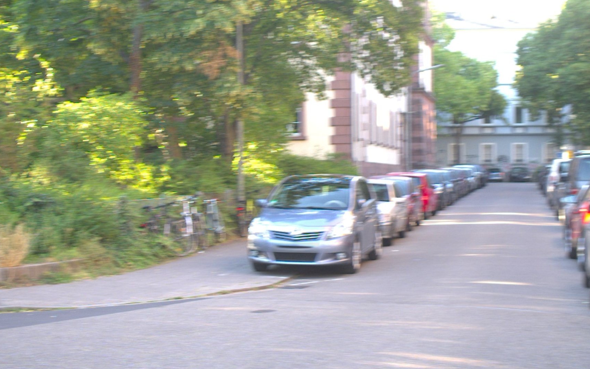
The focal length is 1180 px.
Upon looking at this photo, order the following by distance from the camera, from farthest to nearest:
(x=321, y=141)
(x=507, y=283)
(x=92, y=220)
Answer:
(x=321, y=141), (x=92, y=220), (x=507, y=283)

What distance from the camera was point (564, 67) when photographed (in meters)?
70.1

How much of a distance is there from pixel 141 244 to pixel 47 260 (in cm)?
215

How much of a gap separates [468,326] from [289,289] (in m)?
5.67

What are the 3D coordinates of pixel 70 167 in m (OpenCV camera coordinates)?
(-4.12, -0.31, 21.62)

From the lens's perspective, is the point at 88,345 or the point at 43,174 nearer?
the point at 88,345

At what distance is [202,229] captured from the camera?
2316 centimetres

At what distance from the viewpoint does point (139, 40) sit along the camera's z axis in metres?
28.6

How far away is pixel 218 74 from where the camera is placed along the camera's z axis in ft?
78.8

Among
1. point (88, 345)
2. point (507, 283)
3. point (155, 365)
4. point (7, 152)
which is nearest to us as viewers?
point (155, 365)

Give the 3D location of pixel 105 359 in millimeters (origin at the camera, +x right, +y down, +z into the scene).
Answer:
(-1689, 1546, 10524)

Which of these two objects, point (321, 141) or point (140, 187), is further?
point (321, 141)

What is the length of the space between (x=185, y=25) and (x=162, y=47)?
0.79 meters

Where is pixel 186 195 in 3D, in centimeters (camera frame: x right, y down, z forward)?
(-228, 23, 2468)

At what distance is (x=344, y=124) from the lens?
2070 inches

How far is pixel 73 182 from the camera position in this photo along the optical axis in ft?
70.6

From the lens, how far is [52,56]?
25.7m

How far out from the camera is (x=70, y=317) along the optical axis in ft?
46.7

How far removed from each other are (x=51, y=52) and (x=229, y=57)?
4.52 metres

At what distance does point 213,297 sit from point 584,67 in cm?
5506

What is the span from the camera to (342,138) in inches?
2070

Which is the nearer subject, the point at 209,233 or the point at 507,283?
the point at 507,283

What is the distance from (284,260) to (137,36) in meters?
10.4
